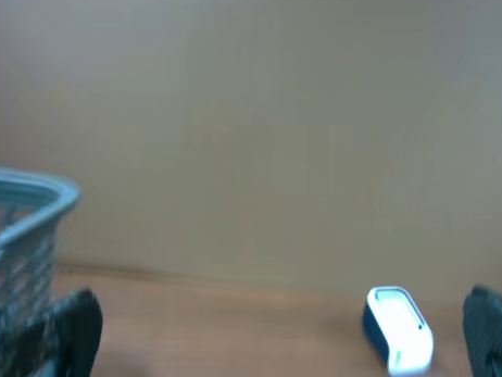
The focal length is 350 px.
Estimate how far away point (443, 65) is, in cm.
63.4
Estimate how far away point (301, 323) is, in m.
0.66
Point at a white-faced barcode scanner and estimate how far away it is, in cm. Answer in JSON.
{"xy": [396, 327], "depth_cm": 58.5}
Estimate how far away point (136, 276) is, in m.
0.72
